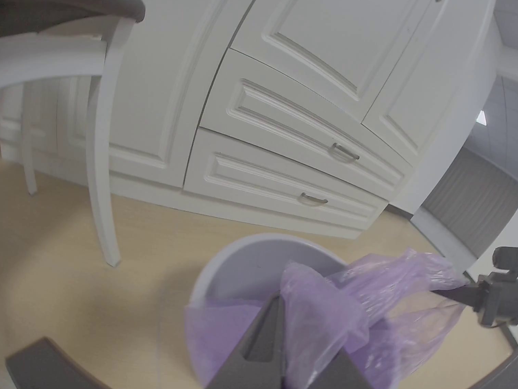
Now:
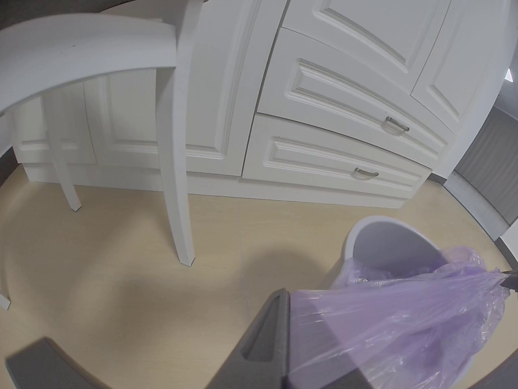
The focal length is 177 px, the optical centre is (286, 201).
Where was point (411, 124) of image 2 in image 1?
[362, 153]
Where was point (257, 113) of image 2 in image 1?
[199, 127]
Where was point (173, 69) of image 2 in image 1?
[100, 77]
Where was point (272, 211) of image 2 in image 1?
[211, 228]
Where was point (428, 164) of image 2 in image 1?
[383, 195]
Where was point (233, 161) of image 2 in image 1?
[175, 171]
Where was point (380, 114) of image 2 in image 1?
[327, 140]
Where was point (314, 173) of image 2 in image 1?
[257, 194]
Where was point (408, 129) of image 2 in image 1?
[358, 158]
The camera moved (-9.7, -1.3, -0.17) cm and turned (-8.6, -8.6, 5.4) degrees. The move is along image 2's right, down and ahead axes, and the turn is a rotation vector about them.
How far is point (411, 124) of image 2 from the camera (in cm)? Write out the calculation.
In image 1: (362, 153)
Lens distortion: too large to triangulate
Depth: about 46.7 cm
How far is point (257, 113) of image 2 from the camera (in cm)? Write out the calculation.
In image 1: (199, 127)
Lens distortion: too large to triangulate
Depth: about 36.6 cm
